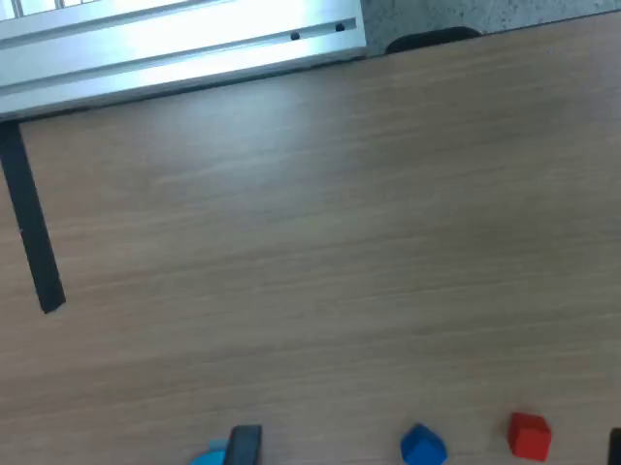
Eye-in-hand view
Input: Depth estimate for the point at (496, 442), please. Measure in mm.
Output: 493 millimetres.
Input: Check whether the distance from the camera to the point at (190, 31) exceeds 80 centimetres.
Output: Nope.
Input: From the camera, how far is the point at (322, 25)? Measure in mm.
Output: 403 millimetres.
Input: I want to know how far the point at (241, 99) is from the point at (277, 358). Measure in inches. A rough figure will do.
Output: 8 inches.
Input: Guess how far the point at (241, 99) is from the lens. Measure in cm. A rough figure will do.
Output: 45 centimetres.
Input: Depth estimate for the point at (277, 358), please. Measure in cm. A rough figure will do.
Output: 50 centimetres.
